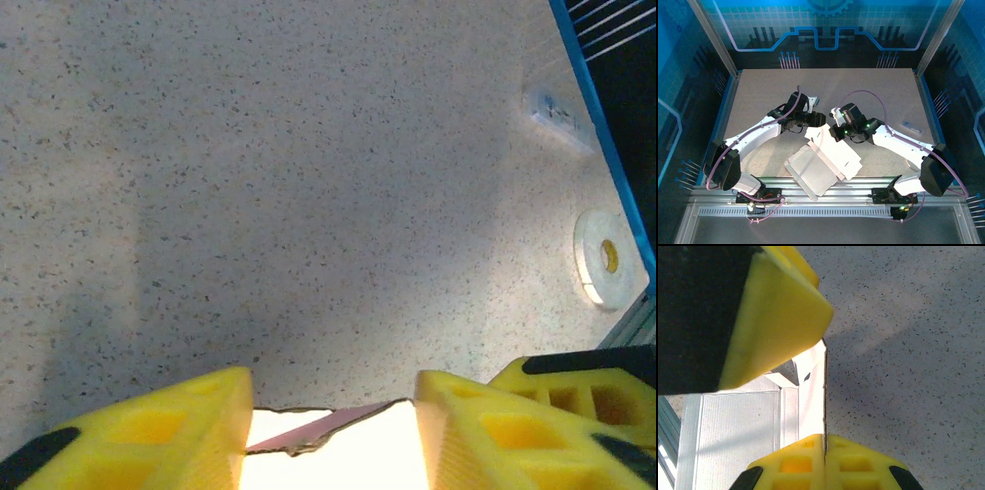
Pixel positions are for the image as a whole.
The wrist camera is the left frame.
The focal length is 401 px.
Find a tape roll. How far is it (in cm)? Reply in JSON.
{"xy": [601, 258], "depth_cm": 46.8}
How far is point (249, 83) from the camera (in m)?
0.27
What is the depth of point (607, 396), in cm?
11.0
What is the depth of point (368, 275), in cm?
29.8
